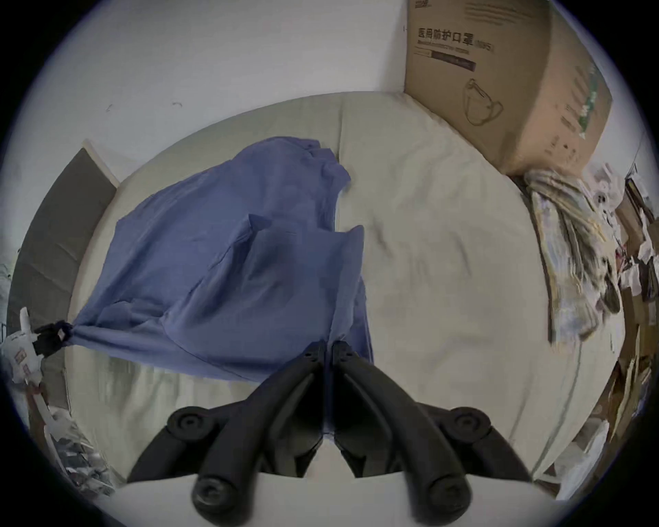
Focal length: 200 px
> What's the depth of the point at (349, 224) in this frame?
24.4 cm
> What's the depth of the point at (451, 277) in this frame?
20.0 cm
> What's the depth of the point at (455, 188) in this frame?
26.8 cm
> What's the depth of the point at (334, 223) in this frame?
24.3 cm
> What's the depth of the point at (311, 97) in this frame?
54.7 cm
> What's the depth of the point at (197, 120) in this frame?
54.0 cm
